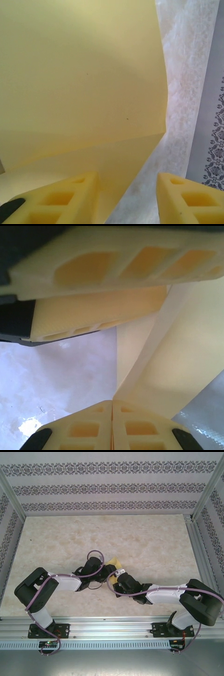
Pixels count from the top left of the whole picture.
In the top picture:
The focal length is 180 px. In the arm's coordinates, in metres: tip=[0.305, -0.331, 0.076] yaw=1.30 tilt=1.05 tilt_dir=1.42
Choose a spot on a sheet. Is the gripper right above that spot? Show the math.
Sheet: at (73, 84)
Going straight down, the gripper lands at: (49, 148)
Error right in the picture ≈ 0.026 m
Error up in the picture ≈ 0.040 m
Picture right, in the arm's axes = (cos(yaw), sin(yaw)) = (cos(1.30), sin(1.30)) = (0.267, 0.964)
Picture up, in the arm's axes = (-sin(yaw), cos(yaw)) = (-0.964, 0.267)
Move = error right × picture right + error up × picture up = 0.026 × (0.267, 0.964) + 0.040 × (-0.964, 0.267) = (-0.032, 0.036) m
Goal = tip + move = (0.305, -0.331) + (-0.032, 0.036) = (0.273, -0.295) m
Distance to move = √((-0.032)² + 0.036²) = 0.048 m
Lined up (within 0.02 m)? 0.048 ≥ 0.02, so no
